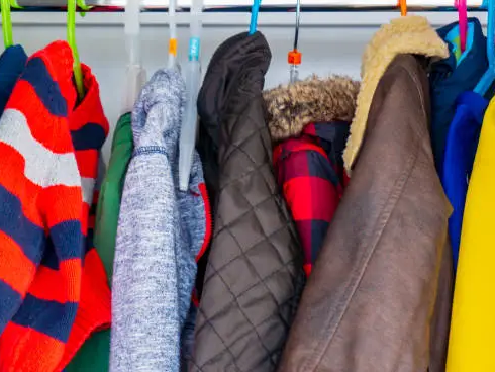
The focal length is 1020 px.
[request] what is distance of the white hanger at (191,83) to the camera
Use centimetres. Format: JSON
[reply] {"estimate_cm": 105.2}
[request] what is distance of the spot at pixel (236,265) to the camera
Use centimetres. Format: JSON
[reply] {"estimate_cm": 93.1}
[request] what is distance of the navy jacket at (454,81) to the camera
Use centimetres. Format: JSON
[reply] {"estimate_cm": 104.3}
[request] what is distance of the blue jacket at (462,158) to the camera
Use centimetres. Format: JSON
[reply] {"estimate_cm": 99.3}
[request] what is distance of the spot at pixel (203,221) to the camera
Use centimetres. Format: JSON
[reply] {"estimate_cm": 99.7}
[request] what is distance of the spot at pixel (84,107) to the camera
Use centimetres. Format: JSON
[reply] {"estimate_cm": 105.5}
